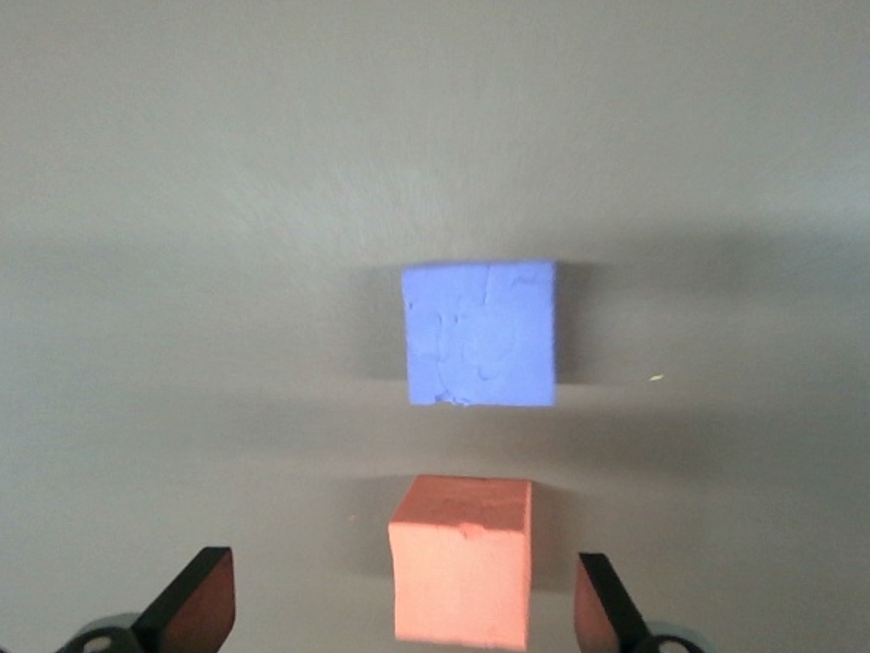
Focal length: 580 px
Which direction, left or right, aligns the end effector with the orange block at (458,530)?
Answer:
The orange block at (458,530)? right.
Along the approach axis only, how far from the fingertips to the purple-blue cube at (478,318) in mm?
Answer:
78 millimetres or so.
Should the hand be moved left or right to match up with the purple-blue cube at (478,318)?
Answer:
Hmm, right.
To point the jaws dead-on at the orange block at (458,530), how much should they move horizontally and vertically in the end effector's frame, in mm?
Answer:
You'd move 18 millimetres to the right and 20 millimetres down.
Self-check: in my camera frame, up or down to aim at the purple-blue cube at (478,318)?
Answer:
Move the hand up.
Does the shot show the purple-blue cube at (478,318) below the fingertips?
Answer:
No.
